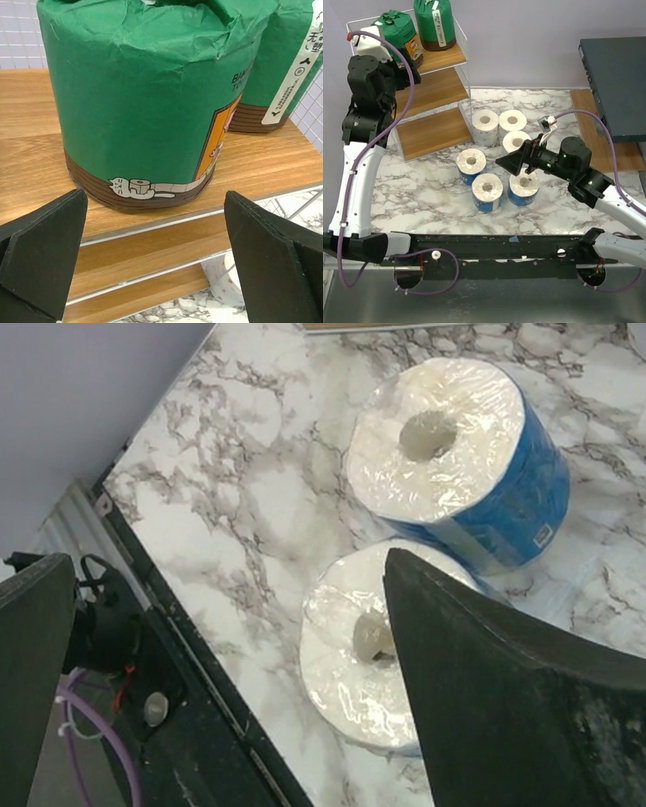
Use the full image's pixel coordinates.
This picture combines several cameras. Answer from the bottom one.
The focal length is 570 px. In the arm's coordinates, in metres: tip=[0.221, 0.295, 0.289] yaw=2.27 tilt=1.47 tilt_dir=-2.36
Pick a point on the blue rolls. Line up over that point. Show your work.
Blue rolls: pixel (377, 638)
Spot straight below the gripper: (526, 719)
Offset right in the image ≈ -0.042 m
Offset up in the image ≈ 0.033 m
Image right, in the arm's axes = (cos(yaw), sin(yaw)) = (cos(2.27), sin(2.27)) = (-0.644, 0.765)
Image up, in the arm's axes = (-sin(yaw), cos(yaw)) = (-0.765, -0.644)
Move = offset right × image right + offset up × image up = -0.042 × (-0.644, 0.765) + 0.033 × (-0.765, -0.644) = (0.002, -0.053) m
Goal = tip + move = (0.221, 0.295) + (0.002, -0.053) = (0.223, 0.242) m
Distance to move = √(0.002² + (-0.053)²) = 0.053 m
Lined up already (within 0.02 m)? 0.053 ≥ 0.02, so no
